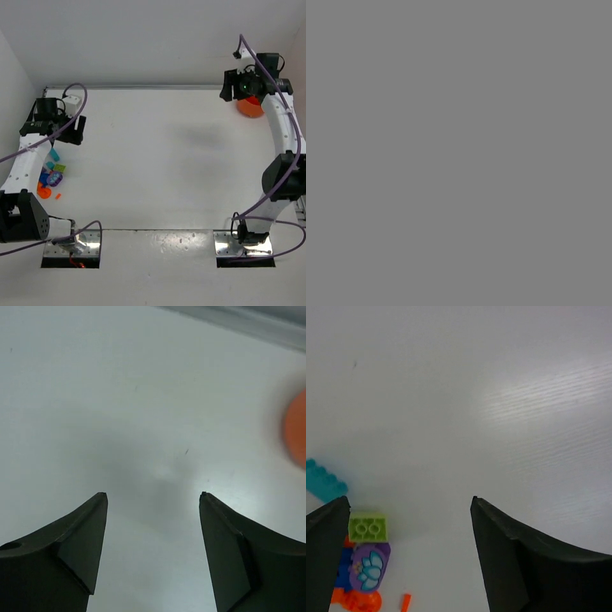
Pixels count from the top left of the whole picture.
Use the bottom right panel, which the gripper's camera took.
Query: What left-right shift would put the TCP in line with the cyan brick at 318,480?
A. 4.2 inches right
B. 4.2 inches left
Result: B.
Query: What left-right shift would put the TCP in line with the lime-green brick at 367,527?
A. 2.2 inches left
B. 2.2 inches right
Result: A.
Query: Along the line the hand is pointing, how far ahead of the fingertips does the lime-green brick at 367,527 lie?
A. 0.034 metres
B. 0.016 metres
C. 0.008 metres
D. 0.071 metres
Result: D.
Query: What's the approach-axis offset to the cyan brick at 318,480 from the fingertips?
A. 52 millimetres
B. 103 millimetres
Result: B.
